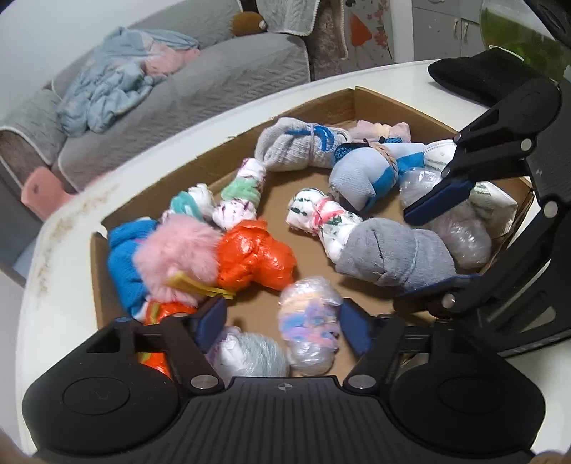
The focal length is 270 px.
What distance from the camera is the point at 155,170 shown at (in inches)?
13.16

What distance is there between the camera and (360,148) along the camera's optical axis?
197mm

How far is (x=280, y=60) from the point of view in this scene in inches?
35.53

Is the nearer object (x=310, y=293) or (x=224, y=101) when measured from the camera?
(x=310, y=293)

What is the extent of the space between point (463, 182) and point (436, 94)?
1.042ft

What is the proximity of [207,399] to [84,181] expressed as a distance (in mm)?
1197

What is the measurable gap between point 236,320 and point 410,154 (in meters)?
0.190

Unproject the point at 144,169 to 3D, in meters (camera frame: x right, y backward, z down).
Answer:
(-0.207, -0.344, -0.106)

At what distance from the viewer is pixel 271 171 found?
264mm

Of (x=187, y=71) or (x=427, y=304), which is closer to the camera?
(x=427, y=304)

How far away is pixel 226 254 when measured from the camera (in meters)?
0.177

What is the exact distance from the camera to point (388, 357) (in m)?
0.072

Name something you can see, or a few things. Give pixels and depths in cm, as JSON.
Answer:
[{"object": "light blue roll", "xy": [360, 177], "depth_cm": 18.3}, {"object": "blue sock", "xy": [123, 257], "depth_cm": 17.5}, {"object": "pink fluffy ball", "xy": [175, 255], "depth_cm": 15.8}, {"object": "grey sock roll", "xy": [393, 255], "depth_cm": 14.2}, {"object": "black cloth", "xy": [475, 77], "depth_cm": 27.2}, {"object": "shallow cardboard box", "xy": [221, 161], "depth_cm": 25.3}]

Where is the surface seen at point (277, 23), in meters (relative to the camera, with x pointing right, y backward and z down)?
(-0.038, -0.933, -1.021)

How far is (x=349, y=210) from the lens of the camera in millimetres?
202

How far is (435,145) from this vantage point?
0.188 m

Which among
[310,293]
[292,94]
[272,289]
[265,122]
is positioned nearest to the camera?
[310,293]

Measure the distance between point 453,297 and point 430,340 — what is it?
0.125 ft
